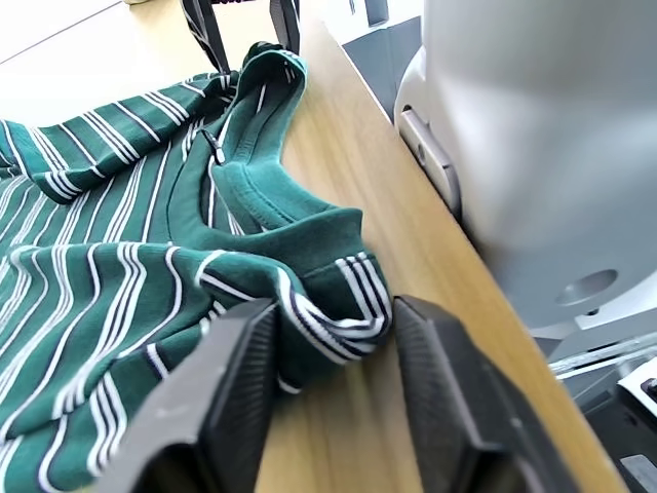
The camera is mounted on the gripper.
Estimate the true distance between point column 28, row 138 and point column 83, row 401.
228mm
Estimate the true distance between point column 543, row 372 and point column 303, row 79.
195mm
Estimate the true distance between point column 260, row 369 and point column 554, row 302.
132mm
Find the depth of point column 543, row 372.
85mm
